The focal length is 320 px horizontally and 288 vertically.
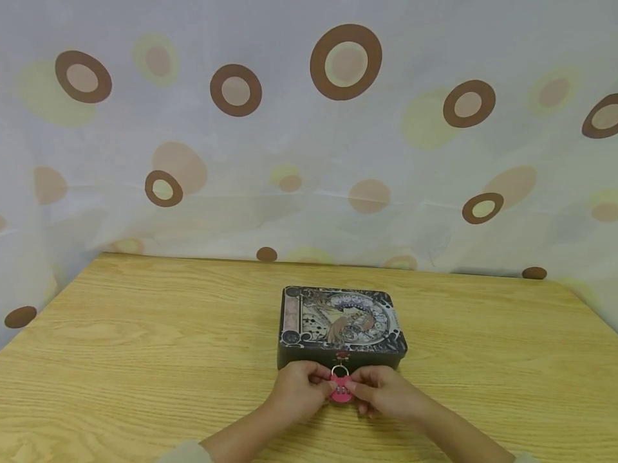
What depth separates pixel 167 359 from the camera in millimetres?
458

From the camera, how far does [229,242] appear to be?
0.647m

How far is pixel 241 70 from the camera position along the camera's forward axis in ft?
1.424

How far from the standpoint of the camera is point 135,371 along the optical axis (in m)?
0.436

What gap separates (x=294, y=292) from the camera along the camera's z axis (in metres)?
0.509

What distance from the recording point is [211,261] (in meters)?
0.677

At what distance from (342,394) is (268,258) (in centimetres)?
33.7

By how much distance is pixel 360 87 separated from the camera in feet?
1.557

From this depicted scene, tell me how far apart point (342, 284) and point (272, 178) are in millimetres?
270

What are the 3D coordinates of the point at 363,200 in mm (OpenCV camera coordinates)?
(100, -65, 600)

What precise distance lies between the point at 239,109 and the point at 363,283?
0.423 m

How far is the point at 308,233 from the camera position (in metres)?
0.642

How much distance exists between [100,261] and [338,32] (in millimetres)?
632

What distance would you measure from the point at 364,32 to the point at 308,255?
432mm

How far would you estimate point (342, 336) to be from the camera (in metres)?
0.440

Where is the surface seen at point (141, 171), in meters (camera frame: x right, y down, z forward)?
(-0.288, -0.114, 0.534)

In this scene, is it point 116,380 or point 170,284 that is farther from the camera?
point 170,284

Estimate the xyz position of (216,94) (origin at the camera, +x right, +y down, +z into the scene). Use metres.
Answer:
(-0.133, -0.218, 0.451)

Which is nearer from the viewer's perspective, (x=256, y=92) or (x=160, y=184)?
(x=256, y=92)

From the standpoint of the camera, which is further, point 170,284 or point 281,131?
point 170,284

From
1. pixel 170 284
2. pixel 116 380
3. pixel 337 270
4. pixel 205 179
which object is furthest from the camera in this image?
pixel 337 270

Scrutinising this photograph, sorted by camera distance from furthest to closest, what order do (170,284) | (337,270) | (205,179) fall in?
(337,270), (170,284), (205,179)

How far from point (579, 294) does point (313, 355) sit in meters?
0.598
